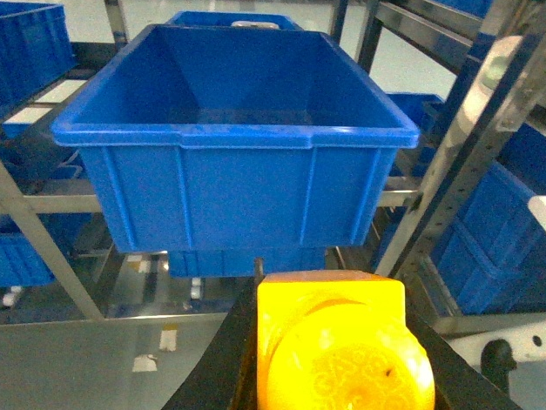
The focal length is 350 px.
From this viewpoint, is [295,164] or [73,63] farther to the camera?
[73,63]

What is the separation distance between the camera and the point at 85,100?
1.277ft

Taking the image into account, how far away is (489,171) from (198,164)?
603 mm

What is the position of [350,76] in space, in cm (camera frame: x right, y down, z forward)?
(11.9, -19.9, 54.2)

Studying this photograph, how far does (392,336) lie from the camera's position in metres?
0.061

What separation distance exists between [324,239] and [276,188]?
108 mm

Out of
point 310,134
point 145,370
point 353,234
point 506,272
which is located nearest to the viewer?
point 310,134

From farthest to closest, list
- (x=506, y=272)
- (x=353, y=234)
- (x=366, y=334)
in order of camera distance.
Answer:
(x=506, y=272) > (x=353, y=234) > (x=366, y=334)

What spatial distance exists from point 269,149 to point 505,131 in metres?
0.440

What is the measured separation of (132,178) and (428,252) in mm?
645

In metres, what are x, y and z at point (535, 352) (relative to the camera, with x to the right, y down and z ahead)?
(0.464, 0.263, 0.601)

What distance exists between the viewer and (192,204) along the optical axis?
38.3cm

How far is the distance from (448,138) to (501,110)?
9.6 cm

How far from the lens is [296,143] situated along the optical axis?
1.107 ft

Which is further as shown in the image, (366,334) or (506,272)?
(506,272)

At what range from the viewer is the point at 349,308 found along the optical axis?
0.064m

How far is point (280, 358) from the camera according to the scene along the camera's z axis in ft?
0.207

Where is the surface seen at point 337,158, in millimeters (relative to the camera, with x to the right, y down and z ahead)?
(66, -48, 361)

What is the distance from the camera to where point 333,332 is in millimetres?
60

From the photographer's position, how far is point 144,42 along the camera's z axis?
0.639 metres

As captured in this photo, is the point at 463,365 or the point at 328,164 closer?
the point at 463,365

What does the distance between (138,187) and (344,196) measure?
0.722ft

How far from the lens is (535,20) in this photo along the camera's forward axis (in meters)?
0.436
